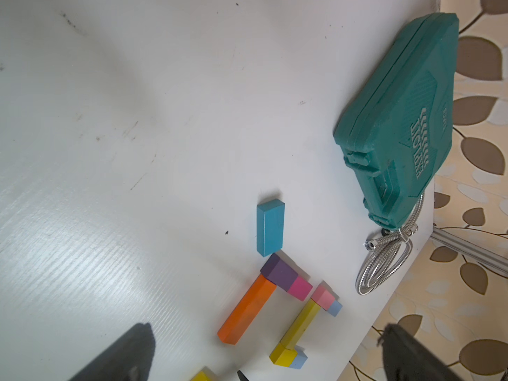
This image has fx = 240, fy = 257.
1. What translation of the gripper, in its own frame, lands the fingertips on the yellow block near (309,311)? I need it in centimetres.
7 to the right, then 25 down, then 22 forward
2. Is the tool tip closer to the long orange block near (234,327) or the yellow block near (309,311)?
long orange block
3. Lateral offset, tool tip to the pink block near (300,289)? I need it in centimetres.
5 to the right
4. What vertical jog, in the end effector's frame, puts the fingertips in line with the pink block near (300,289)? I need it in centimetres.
18 down
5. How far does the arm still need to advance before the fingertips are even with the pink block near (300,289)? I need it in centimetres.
20
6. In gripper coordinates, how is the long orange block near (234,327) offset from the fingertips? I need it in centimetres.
4 to the left, then 17 down, then 13 forward
